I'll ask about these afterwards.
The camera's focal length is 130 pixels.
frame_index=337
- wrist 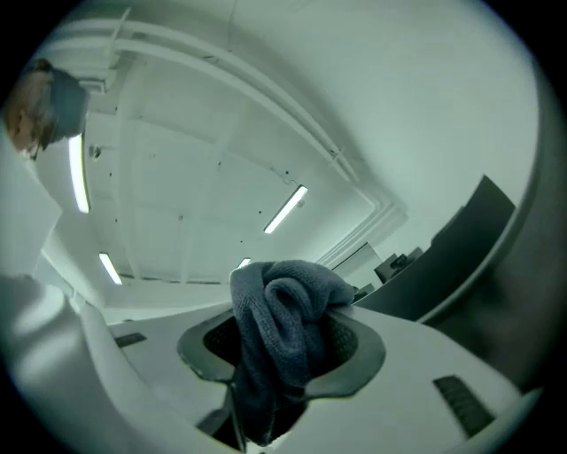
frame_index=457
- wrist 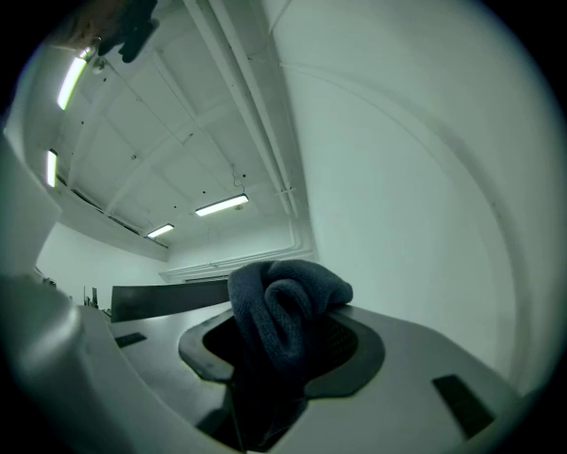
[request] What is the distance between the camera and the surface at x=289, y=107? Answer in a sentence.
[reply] The surface at x=289, y=107 lies at roughly 4.3 ft from the camera.
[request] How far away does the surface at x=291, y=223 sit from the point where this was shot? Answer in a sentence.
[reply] Seen from the camera, the surface at x=291, y=223 lies at a depth of 10.3 ft.
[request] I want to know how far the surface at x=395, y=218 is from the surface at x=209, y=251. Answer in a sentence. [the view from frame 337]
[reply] The segment joining the surface at x=395, y=218 and the surface at x=209, y=251 has a length of 14.8 ft.
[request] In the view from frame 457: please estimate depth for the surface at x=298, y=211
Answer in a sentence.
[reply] The photo places the surface at x=298, y=211 at a depth of 10.7 ft.
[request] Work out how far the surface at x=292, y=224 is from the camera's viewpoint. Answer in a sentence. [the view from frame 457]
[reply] The estimated depth of the surface at x=292, y=224 from the camera is 10.4 ft.
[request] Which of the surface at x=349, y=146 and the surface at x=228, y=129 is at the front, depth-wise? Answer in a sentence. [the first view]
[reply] Of the two, the surface at x=349, y=146 and the surface at x=228, y=129, the one nearest the camera is the surface at x=228, y=129.
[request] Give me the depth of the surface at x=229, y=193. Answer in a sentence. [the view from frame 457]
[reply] The range from the camera to the surface at x=229, y=193 is 10.0 ft.
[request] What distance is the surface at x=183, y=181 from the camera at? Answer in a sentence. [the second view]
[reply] The z-distance from the camera to the surface at x=183, y=181 is 7.9 ft.
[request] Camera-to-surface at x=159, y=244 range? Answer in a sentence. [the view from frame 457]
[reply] The surface at x=159, y=244 has a depth from the camera of 13.8 ft.
